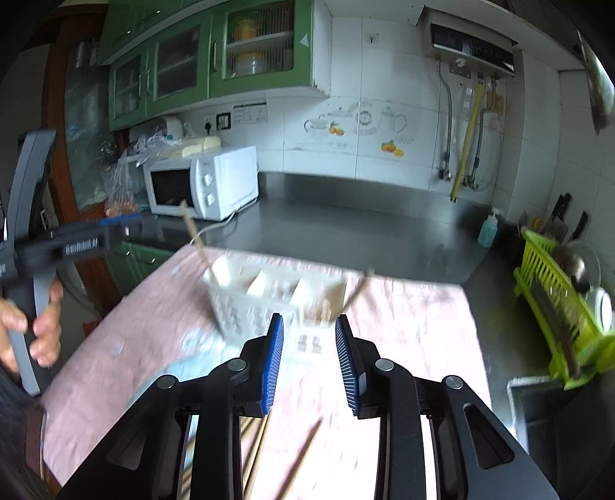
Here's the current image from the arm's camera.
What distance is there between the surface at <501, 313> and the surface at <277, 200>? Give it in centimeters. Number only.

95.9

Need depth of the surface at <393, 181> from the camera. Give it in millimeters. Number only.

928

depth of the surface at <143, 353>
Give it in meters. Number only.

0.335

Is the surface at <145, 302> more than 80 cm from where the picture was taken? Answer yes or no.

No

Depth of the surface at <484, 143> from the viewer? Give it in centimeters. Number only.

68.6

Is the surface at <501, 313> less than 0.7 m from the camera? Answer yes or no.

Yes

